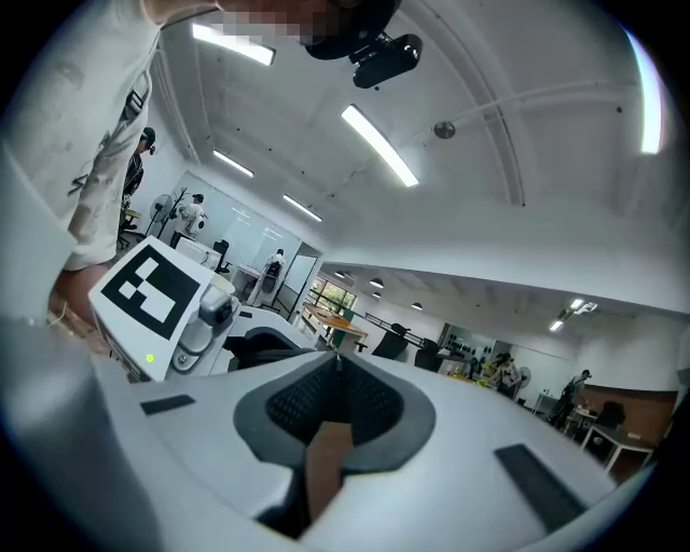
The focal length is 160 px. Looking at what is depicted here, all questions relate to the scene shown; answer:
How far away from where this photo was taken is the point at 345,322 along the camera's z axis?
9.522 feet

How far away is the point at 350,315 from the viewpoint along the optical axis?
3.428 meters

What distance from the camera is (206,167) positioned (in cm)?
304.1
